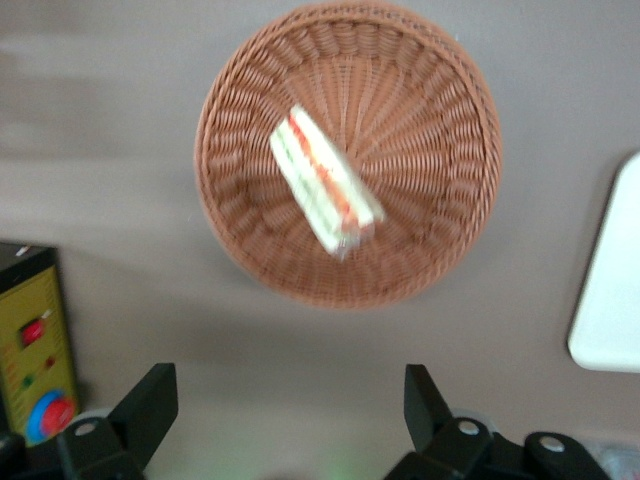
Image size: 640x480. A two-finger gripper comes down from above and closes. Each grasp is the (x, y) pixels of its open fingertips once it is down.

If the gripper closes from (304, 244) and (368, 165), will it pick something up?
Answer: Yes

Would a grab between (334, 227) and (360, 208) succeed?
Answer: No

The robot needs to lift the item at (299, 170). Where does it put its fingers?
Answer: [[298, 222], [364, 170]]

